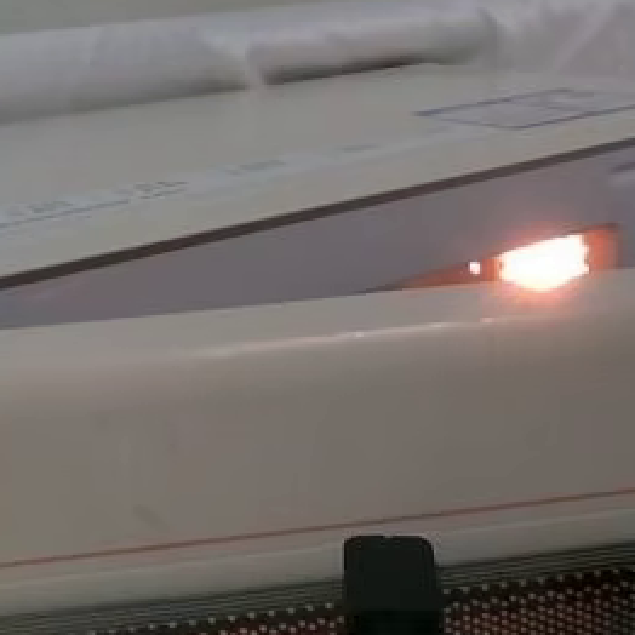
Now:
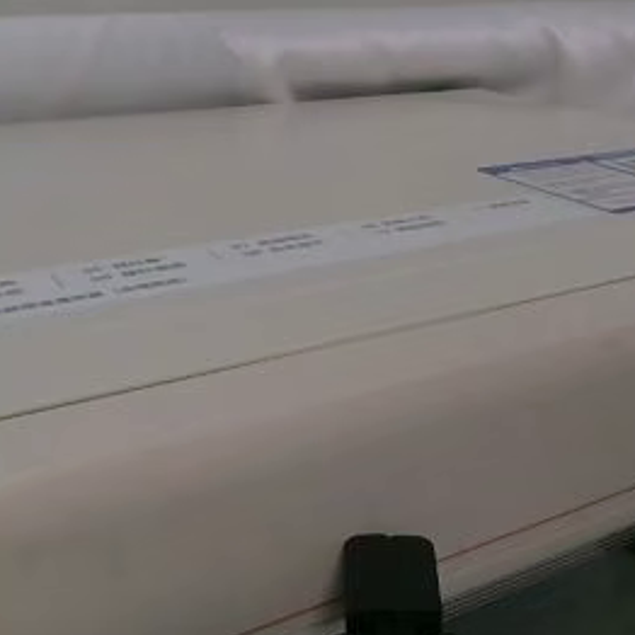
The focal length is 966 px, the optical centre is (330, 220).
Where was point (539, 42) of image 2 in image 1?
[475, 20]
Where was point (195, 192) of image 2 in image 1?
[186, 147]
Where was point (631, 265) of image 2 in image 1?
[516, 158]
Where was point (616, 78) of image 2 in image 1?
[549, 45]
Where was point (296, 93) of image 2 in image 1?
[267, 78]
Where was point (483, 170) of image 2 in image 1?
[418, 114]
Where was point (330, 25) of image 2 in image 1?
[292, 18]
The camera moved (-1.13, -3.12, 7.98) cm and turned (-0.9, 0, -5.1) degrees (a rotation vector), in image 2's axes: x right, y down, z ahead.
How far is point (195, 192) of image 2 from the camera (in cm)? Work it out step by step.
Match in image 1: (186, 147)
Lens distortion: small
With the camera's turn undone = (186, 147) rotated by (0.9, 0, 5.1) degrees = (194, 119)
Disparity in y = 119 - 192 = -73 px
Pixels from centre = 119 - 220 = -101 px
Depth = (focal length × move down - pixels from centre × move ahead) / disparity = (966 × (-3.12) - (-101) × 7.98) / (-73) = (-3013.92 - (-805.98)) / (-73) = -2207.94 / (-73) = 30.2 cm
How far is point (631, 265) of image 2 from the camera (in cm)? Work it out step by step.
Match in image 1: (516, 158)
Lens distortion: small
With the camera's turn undone = (516, 158) rotated by (0.9, 0, 5.1) degrees = (522, 160)
Disparity in x = 522 - 631 = -109 px
Pixels from centre = 522 - 330 = 192 px
Depth = (focal length × move right - pixels from centre × move ahead) / disparity = (966 × (-1.13) - 192 × 7.98) / (-109) = (-1091.58 - 1532.16) / (-109) = -2623.74 / (-109) = 24.1 cm
